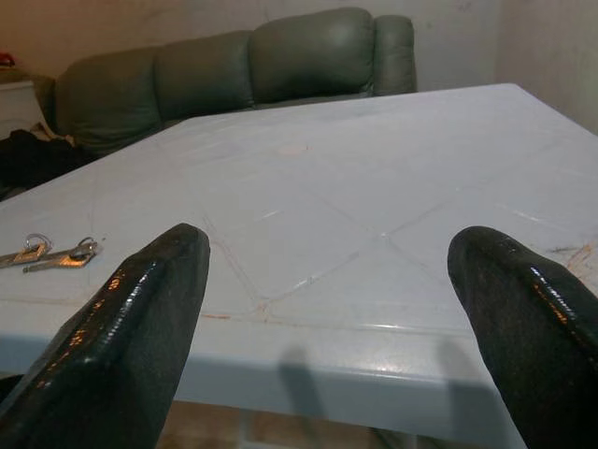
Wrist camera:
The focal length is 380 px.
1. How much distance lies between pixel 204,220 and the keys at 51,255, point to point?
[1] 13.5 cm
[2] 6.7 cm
1
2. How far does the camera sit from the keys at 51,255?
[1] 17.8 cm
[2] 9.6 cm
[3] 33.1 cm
3
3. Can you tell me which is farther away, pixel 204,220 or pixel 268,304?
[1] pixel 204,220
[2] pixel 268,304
1
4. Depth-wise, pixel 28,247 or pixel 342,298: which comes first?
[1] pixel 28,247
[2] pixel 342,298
2
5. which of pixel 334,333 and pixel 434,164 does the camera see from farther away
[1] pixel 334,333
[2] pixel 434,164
2
